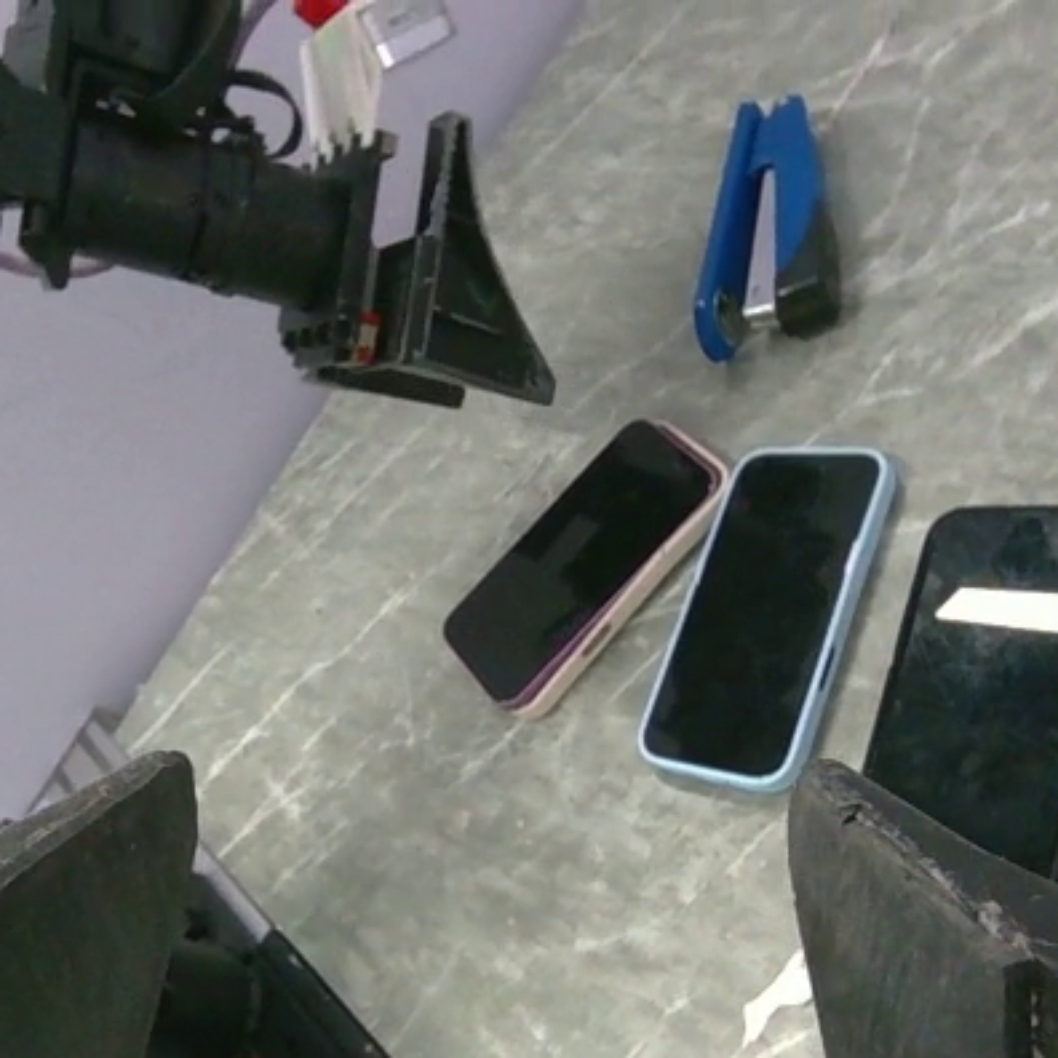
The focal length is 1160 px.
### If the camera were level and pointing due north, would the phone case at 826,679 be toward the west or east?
east

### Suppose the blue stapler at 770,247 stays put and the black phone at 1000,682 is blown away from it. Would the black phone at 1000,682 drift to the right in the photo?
yes

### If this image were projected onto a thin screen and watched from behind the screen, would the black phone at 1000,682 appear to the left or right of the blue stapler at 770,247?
left

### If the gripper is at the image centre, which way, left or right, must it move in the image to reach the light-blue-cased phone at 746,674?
right

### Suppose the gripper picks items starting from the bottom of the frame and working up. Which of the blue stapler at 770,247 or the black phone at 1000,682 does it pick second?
the blue stapler

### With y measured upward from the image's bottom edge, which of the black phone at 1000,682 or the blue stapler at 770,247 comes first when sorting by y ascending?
the black phone

